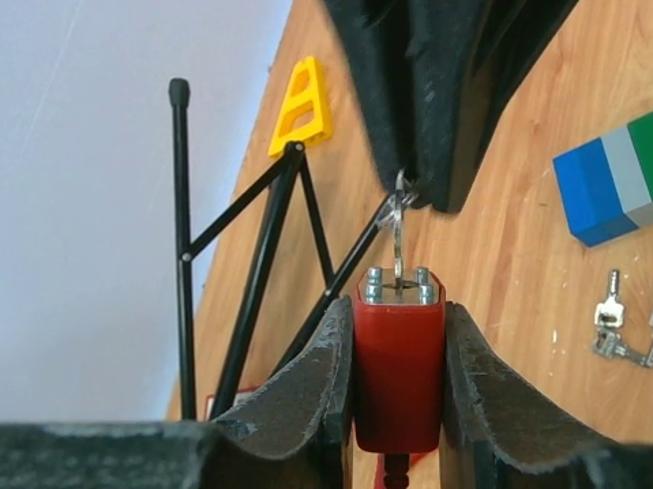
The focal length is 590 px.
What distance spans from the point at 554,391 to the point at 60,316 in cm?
54.4

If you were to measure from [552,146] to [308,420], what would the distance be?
0.430m

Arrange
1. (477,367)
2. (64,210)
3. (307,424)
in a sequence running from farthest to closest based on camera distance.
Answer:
(64,210) → (477,367) → (307,424)

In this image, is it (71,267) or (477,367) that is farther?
(71,267)

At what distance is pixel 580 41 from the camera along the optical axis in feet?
1.523

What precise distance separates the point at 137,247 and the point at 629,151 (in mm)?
573

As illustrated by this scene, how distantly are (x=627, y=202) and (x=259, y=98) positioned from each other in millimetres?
593

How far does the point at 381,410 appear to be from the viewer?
112 millimetres

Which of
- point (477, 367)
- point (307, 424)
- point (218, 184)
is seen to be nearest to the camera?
point (307, 424)

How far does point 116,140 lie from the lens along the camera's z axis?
72.9 centimetres

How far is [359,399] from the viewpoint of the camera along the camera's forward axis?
0.369ft

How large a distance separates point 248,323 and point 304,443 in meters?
0.501

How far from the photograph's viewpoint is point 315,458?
0.071 m

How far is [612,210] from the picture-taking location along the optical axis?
0.367m

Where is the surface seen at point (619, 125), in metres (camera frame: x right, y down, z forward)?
(0.220, -0.089, 0.415)

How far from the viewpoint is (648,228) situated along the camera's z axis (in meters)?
0.375

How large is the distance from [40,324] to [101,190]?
0.532 ft

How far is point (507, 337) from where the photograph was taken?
17.02 inches

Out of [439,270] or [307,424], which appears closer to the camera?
[307,424]

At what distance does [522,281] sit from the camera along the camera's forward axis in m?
0.437

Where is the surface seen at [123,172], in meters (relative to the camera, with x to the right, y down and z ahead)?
(-0.236, -0.086, 0.735)

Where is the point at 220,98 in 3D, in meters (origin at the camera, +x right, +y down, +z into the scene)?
(-0.138, -0.194, 0.809)

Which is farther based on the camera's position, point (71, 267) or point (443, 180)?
point (71, 267)
